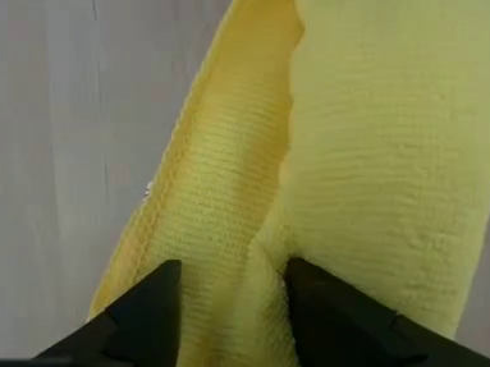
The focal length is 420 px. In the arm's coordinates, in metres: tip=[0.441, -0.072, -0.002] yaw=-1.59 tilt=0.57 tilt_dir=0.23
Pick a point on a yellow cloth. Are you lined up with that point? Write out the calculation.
Yellow cloth: at (329, 166)
Going straight down, the gripper lands at: (234, 286)
Gap right in the picture: about 0.023 m
Gap up in the picture: about 0.025 m
Picture right, in the arm's axes = (cos(yaw), sin(yaw)) = (cos(-1.59), sin(-1.59)) = (-0.019, -1.000)
Picture up, in the arm's axes = (-sin(yaw), cos(yaw)) = (1.000, -0.019)
Move = gap right * picture right + gap up * picture up = 0.023 * (-0.019, -1.000) + 0.025 * (1.000, -0.019) = (0.025, -0.023) m
Goal = tip + move = (0.441, -0.072) + (0.025, -0.023) = (0.466, -0.095) m
Distance to move = sqrt(0.025^2 + (-0.023)^2) = 0.034 m
Lined up (within 0.02 m)? 0.034 >= 0.02, so no
